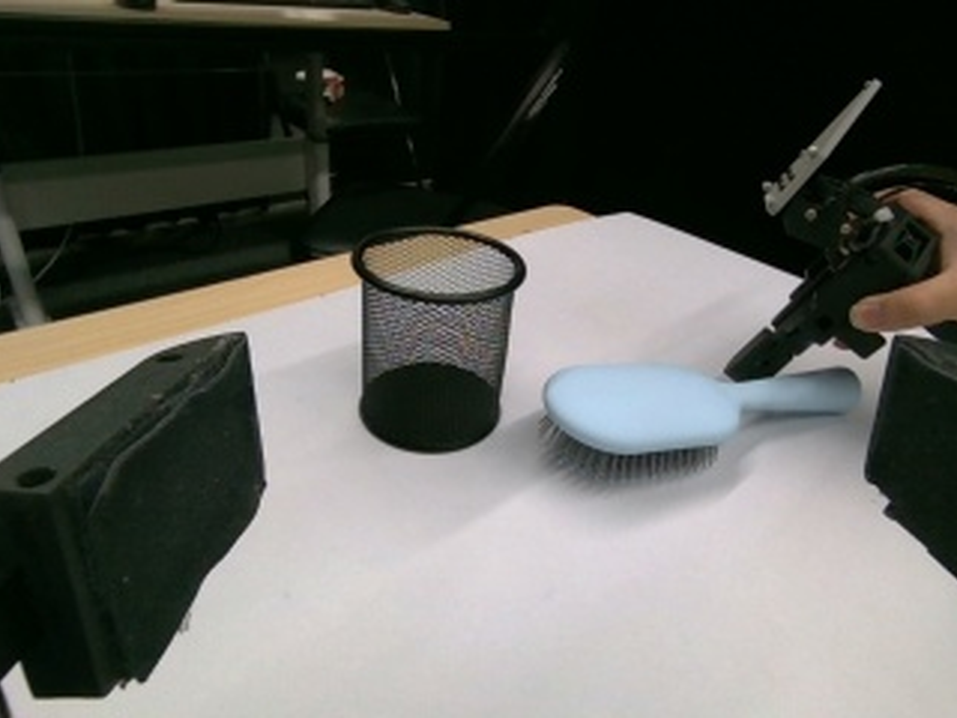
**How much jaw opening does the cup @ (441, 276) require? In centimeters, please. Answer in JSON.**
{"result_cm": 7.4}

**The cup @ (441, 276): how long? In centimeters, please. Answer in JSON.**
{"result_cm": 12.7}

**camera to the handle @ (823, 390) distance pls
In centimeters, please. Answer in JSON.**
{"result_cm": 41.7}

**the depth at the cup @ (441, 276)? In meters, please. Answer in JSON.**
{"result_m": 0.382}

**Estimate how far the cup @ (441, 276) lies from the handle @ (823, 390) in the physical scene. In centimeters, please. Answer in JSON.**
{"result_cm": 25.4}

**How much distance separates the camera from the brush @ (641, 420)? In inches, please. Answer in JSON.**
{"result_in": 13.2}

